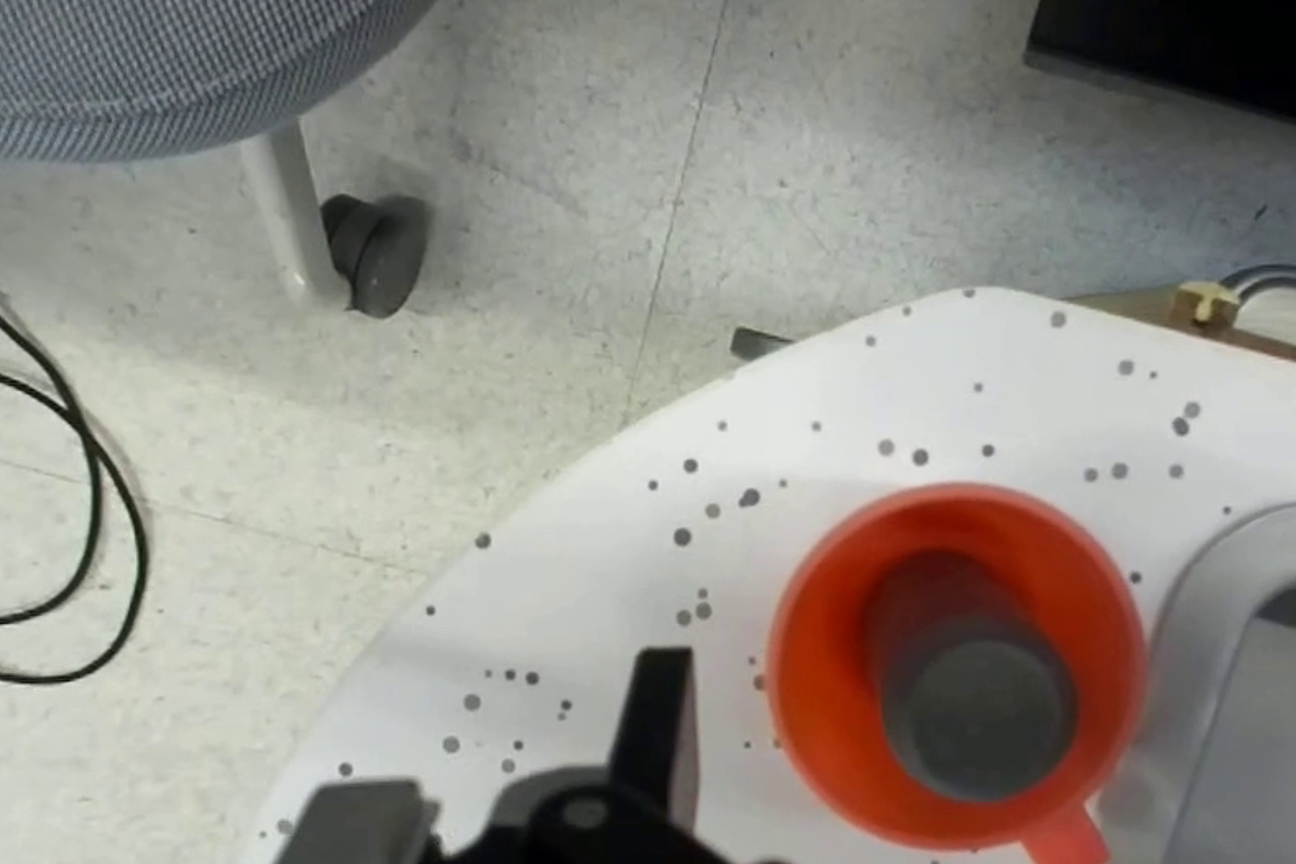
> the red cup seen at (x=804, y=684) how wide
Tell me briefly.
Roughly 2.2 in.
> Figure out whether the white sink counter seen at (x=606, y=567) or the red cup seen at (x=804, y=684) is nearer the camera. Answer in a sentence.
The red cup is nearer the lens.
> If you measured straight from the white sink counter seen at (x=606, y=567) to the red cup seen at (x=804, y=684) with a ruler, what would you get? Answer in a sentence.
It comes to 2.2 in.
